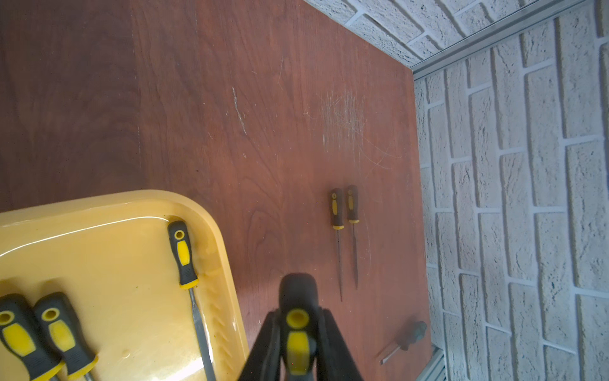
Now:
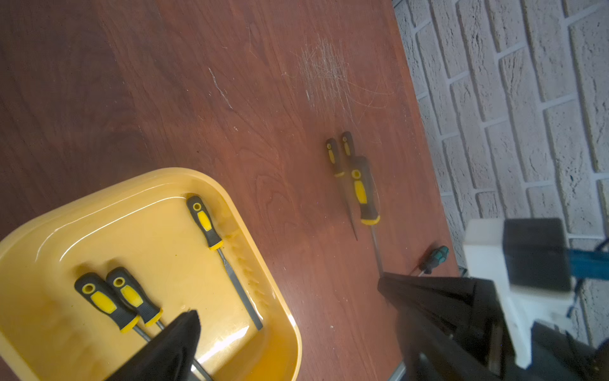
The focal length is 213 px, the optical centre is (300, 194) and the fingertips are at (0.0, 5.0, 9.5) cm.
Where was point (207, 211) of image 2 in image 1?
[189, 241]
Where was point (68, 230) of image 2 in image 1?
[7, 234]
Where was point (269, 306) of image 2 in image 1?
[231, 370]
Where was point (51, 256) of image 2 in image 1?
out of view
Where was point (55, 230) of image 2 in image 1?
out of view
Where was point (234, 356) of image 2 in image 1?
out of view
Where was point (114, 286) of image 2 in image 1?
[41, 319]
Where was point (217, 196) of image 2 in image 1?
[205, 228]
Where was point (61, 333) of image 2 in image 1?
out of view
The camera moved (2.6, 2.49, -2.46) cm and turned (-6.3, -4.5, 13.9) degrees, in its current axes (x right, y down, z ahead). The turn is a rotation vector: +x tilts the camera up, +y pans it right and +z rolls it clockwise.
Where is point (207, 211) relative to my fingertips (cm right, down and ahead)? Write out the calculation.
Match in image 1: (189, 241)
Lens distortion: small
Without the rotation = (189, 241) rotated by (6.3, 4.5, -13.9) degrees = (222, 238)
Parallax in y = 238 - 211 = 27 px
Pixels from centre = 238 - 194 = 44 px
Depth = (focal length * move down - pixels from centre * move ahead) / parallax = (213 * 2.49 - 44 * (-2.46)) / 27 = (530.37 - (-108.24)) / 27 = 638.61 / 27 = 23.7 cm
Right of the camera ≈ -10.3 cm
Down from the camera ≈ 1.7 cm
From the fingertips = (right, down, depth) - fingertips = (-10.3, 1.7, 23.7) - (0.0, 5.0, 9.5) = (-10.3, -3.3, 14.2) cm
Is that point where the fingertips would close? no
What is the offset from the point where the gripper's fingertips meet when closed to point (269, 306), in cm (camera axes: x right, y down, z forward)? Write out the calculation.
Match in image 1: (231, 370)
Lens distortion: small
Without the rotation = (231, 370) rotated by (6.3, 4.5, -13.9) degrees = (291, 340)
Parallax in y = 340 - 306 = 34 px
Pixels from centre = 340 - 194 = 146 px
Depth = (focal length * move down - pixels from centre * move ahead) / parallax = (213 * 2.49 - 146 * (-2.46)) / 34 = (530.37 - (-359.16)) / 34 = 889.53 / 34 = 26.2 cm
Right of the camera ≈ -3.8 cm
Down from the camera ≈ 12.8 cm
From the fingertips = (right, down, depth) - fingertips = (-3.8, 12.8, 26.2) - (0.0, 5.0, 9.5) = (-3.8, 7.8, 16.7) cm
Is that point where the fingertips would close? no
